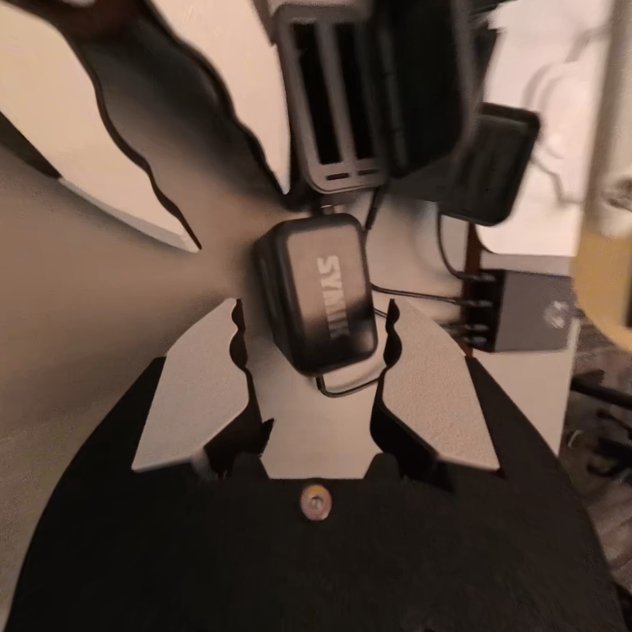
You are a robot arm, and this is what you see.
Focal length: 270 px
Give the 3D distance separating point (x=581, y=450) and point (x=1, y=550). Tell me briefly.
Around 248.3 cm.
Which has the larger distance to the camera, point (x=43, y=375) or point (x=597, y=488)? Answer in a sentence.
It's point (x=597, y=488).
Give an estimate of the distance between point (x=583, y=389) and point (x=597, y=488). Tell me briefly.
Approximately 105.8 cm.
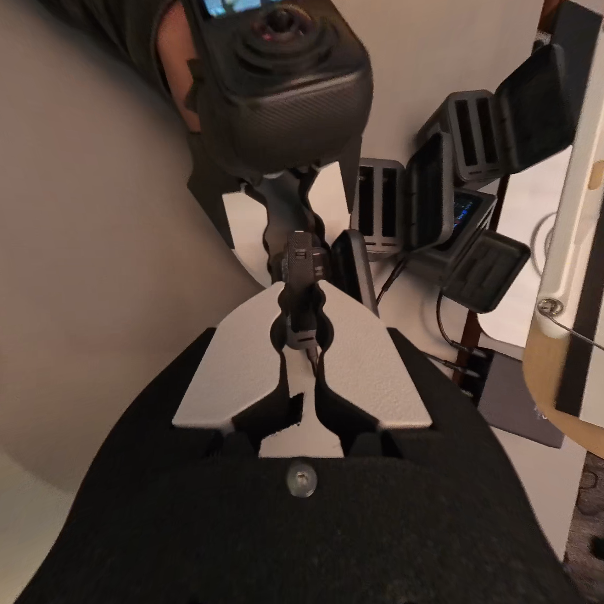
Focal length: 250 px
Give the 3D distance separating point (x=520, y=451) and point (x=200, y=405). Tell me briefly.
Around 35.7 cm.
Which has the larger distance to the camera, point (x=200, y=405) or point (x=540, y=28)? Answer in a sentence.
It's point (x=540, y=28).
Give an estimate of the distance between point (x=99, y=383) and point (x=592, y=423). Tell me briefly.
Approximately 35.0 cm.
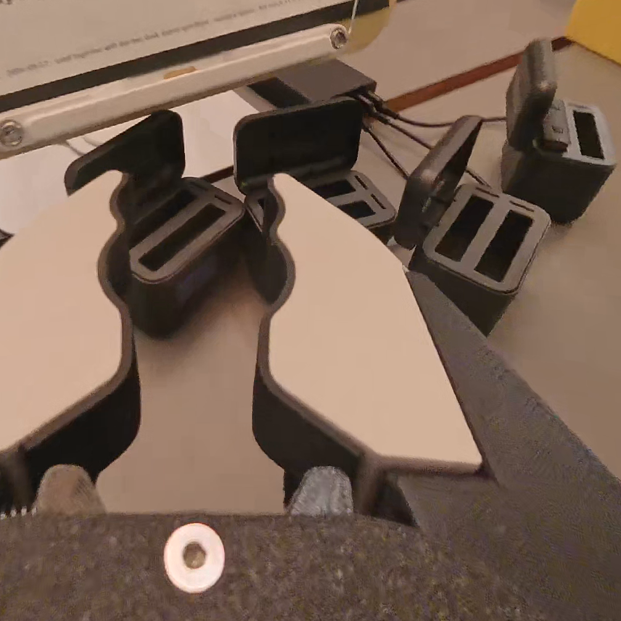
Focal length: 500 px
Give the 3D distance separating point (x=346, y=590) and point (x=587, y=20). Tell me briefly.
Around 63.0 cm.
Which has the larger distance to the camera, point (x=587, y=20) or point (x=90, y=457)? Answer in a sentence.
It's point (x=587, y=20).
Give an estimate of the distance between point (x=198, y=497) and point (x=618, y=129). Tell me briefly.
Approximately 43.6 cm.
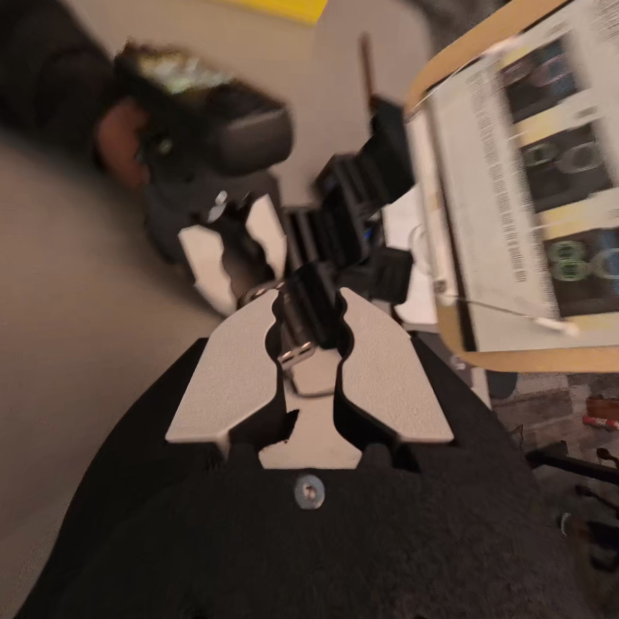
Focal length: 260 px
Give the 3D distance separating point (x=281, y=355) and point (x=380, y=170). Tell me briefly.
Around 24.5 cm.
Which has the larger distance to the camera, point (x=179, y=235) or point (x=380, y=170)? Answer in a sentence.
It's point (x=380, y=170).
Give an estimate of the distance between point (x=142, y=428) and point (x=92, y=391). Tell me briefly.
Approximately 19.1 cm.
